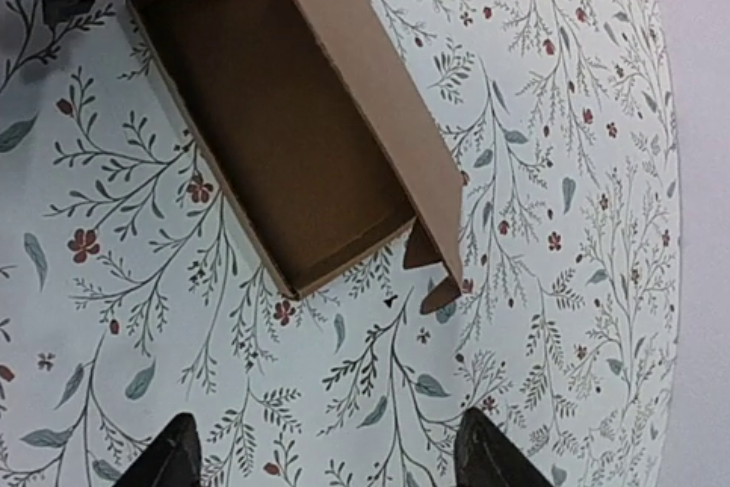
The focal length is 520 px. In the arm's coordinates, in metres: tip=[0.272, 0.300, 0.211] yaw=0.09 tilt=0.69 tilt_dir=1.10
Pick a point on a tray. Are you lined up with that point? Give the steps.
Tray: at (275, 130)
Going straight down, the gripper lands at: (183, 312)
Gap right in the image: about 0.057 m
Gap up in the image: about 0.107 m
Image right, in the arm's axes = (cos(yaw), sin(yaw)) = (cos(0.09), sin(0.09)) = (0.996, 0.090)
Image up, in the arm's axes = (-sin(yaw), cos(yaw)) = (-0.090, 0.996)
Move = gap right * image right + gap up * image up = 0.057 * (0.996, 0.090) + 0.107 * (-0.090, 0.996) = (0.047, 0.112) m
New position = tip + move = (0.272, 0.300) + (0.047, 0.112) = (0.319, 0.412) m
Distance to move = sqrt(0.047^2 + 0.112^2) = 0.121 m
Lined up (within 0.02 m)? 0.121 >= 0.02, so no
